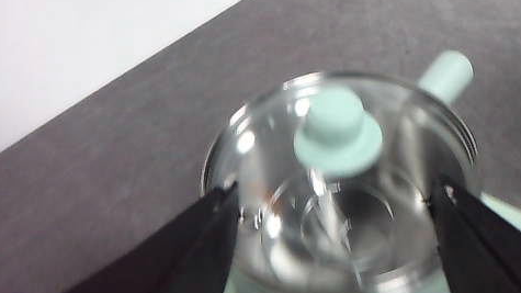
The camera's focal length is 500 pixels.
Sideways move to line up with the lid at x=335, y=157, please. (in mm) -> Left by 1 mm.
Report the distance the lid at x=335, y=157 lies ahead of the fingertips along the gripper's heading. (in mm) -> 127 mm.
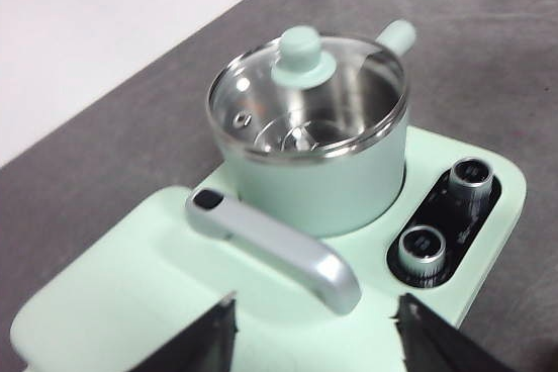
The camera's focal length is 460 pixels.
Sideways move to line up with the lid at x=312, y=87, please. (in mm) -> Left by 4 mm.
Report the distance the lid at x=312, y=87 lies ahead of the fingertips along the gripper's heading. (in mm) -> 254 mm.
